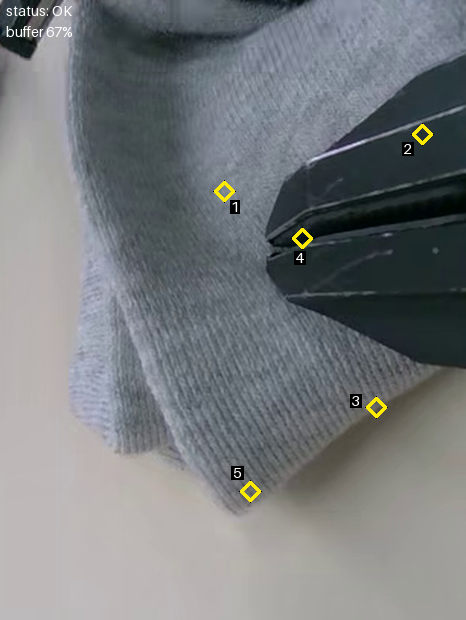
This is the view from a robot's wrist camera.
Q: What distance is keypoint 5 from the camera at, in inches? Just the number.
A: 3.5
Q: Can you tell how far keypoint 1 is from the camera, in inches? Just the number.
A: 4.6
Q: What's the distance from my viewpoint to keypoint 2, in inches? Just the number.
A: 2.4
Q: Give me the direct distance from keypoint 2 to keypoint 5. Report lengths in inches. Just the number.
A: 2.2
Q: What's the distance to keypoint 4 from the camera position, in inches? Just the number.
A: 3.1
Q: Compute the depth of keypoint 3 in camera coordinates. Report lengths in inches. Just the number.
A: 3.5
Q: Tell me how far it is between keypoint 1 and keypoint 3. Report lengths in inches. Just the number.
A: 2.0
